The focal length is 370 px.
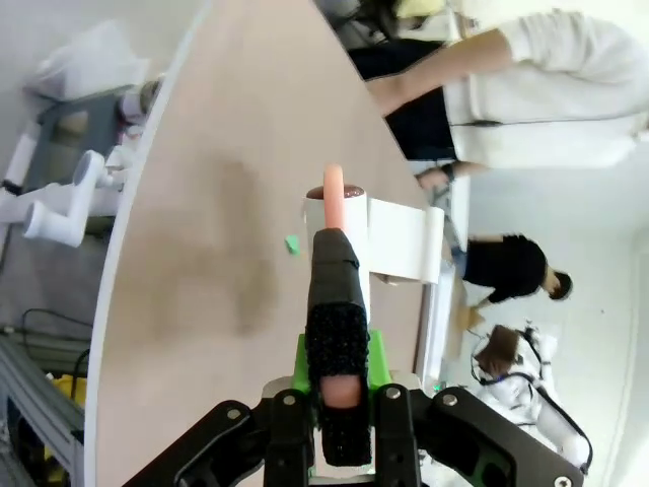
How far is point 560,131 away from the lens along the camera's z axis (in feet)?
2.21

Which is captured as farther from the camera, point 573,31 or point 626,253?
point 626,253

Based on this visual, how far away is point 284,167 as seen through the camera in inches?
12.43

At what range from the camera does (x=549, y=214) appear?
3.33m

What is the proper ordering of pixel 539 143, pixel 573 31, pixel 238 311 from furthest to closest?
pixel 539 143, pixel 573 31, pixel 238 311

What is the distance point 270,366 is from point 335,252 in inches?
8.26

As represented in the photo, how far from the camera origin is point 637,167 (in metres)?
2.37

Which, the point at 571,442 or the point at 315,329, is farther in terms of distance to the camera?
the point at 571,442

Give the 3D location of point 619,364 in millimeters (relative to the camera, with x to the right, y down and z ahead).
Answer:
(2964, 1053, 2855)

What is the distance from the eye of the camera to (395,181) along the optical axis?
24.55 inches

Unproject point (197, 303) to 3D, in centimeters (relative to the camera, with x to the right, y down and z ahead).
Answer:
(-9.1, 2.8, 23.5)

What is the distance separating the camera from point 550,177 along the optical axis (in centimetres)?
288.1

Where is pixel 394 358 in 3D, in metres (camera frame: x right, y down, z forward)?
(0.122, 0.186, 0.687)

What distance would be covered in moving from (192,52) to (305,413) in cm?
22.8

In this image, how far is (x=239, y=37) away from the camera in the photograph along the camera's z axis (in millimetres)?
242

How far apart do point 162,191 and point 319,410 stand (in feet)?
0.53

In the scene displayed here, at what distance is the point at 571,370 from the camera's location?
3.14 m

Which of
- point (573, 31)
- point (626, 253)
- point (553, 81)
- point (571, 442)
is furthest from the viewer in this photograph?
point (626, 253)

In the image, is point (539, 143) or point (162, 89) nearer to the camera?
point (162, 89)

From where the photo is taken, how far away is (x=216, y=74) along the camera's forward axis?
229 mm

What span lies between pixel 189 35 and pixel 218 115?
0.06m

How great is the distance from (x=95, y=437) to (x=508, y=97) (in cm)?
82.8

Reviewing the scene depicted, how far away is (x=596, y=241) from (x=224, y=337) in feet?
13.83
